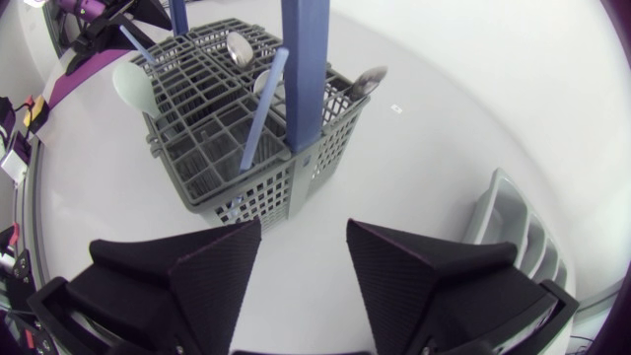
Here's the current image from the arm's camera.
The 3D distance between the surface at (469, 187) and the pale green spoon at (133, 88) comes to 404 millimeters.
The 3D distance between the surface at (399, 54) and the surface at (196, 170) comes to 548 millimeters.
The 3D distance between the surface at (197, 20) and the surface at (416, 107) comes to 639 millimeters.
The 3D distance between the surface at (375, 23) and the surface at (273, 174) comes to 629 millimeters.
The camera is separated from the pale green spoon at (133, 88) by 98 millimeters.
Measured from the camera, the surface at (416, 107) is 362 millimeters away.
